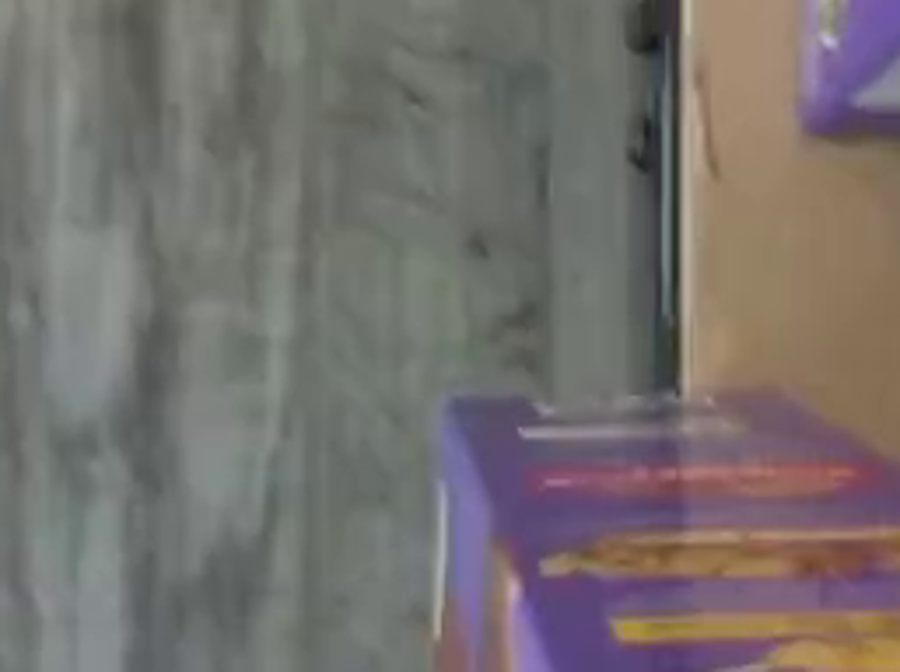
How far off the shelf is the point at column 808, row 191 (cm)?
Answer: Its height is 0.0 centimeters.
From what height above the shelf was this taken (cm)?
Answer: The camera is at 34.8 centimeters.
